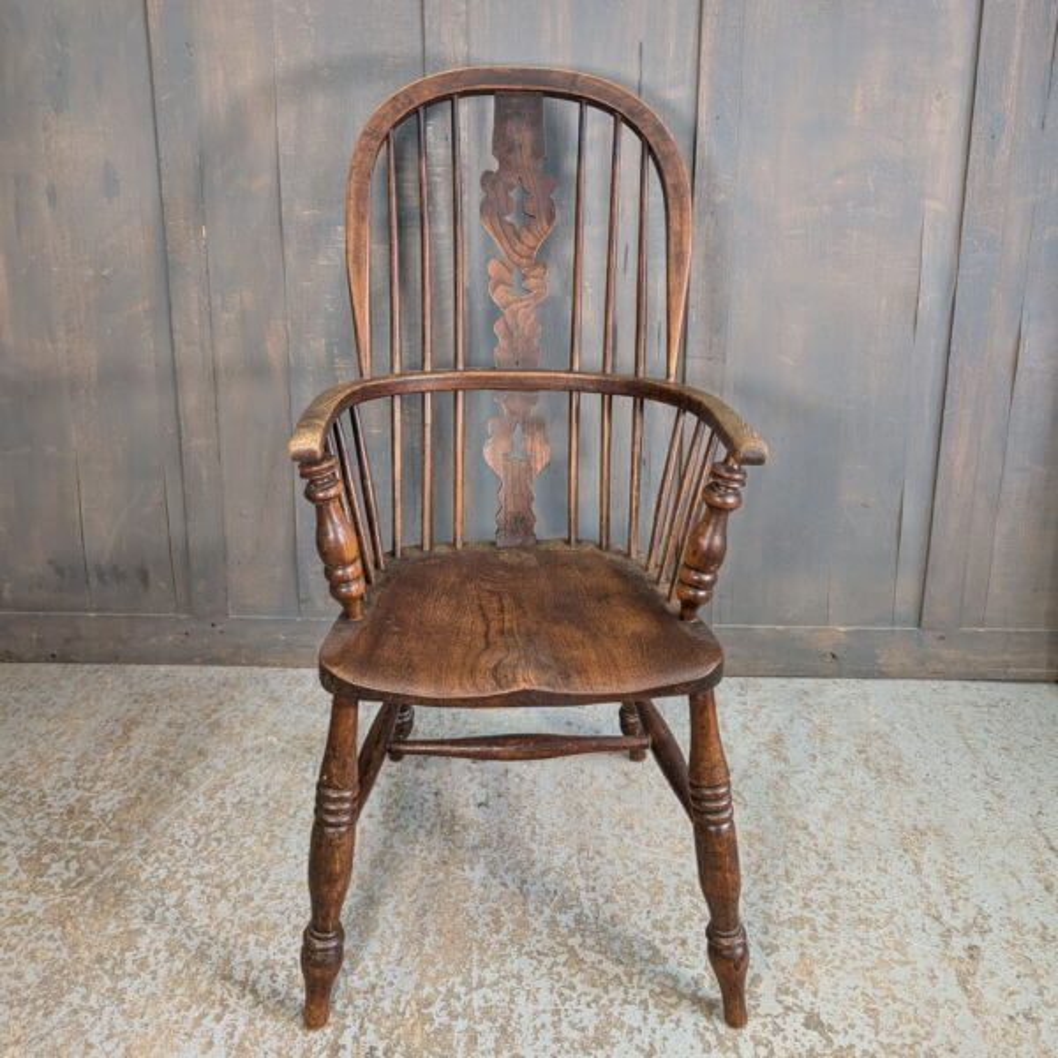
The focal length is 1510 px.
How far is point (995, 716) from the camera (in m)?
2.47
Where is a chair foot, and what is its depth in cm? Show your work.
Pixel: (716, 857)
Endpoints: (699, 695), (737, 1027)
Size in pixels = sqrt((737 - 699)^2 + (1027 - 695)^2) = 334 px
Physical size: about 39.5 cm
Distance from the camera = focal length * physical size / size in pixels = 1510 * 39.5 / 334 = 178.6 cm
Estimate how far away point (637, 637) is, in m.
1.80
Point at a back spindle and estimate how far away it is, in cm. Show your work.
Pixel: (459, 332)
Endpoints: (455, 96), (459, 543)
Size in pixels = sqrt((459 - 455)^2 + (543 - 96)^2) = 447 px
Physical size: about 63.8 cm
Distance from the camera = focal length * physical size / size in pixels = 1510 * 63.8 / 447 = 215.5 cm
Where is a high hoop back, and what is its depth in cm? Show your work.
Pixel: (512, 268)
Endpoints: (505, 67), (522, 540)
Size in pixels = sqrt((522 - 505)^2 + (540 - 67)^2) = 473 px
Physical size: about 67.8 cm
Distance from the camera = focal length * physical size / size in pixels = 1510 * 67.8 / 473 = 216.4 cm
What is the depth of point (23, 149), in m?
2.40
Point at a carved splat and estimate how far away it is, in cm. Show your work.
Pixel: (517, 300)
Endpoints: (517, 92), (517, 543)
Size in pixels = 543 - 92 = 451 px
Physical size: about 64.6 cm
Distance from the camera = focal length * physical size / size in pixels = 1510 * 64.6 / 451 = 216.3 cm
